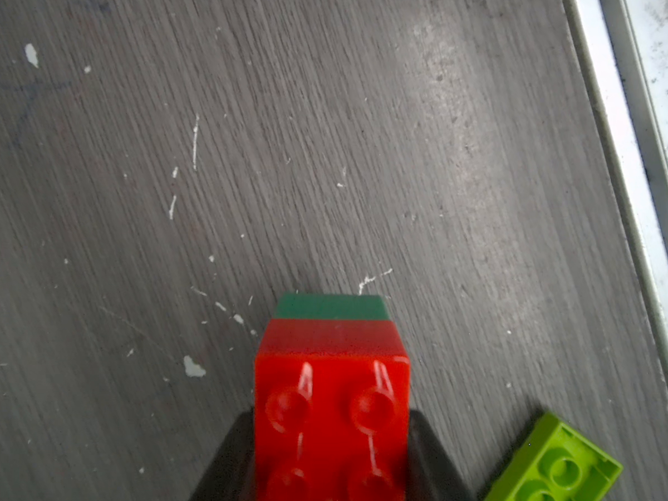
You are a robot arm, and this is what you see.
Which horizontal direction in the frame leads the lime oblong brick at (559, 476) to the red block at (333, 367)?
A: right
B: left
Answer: B
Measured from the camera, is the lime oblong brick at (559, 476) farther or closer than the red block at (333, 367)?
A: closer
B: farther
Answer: B
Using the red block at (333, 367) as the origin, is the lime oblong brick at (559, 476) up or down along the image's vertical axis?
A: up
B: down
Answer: B
